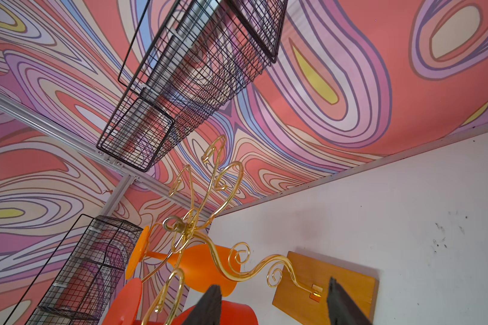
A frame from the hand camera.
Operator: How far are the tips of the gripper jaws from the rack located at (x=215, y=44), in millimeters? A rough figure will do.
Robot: around 431 mm
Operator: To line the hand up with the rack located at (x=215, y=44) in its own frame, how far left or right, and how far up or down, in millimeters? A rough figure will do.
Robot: 114 mm left, 133 mm up
